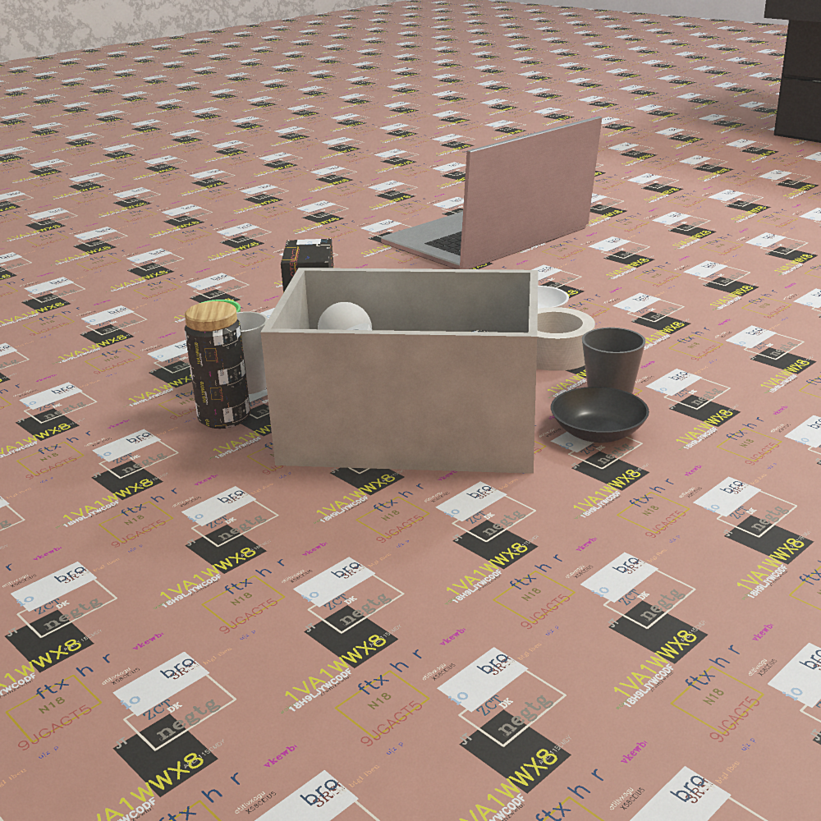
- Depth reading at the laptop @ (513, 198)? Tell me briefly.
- Around 1.76m.
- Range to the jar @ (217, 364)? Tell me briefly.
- Close to 1.25m.
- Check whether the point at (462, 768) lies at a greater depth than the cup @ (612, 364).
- no
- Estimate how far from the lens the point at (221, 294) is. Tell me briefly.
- It's 1.70m away.
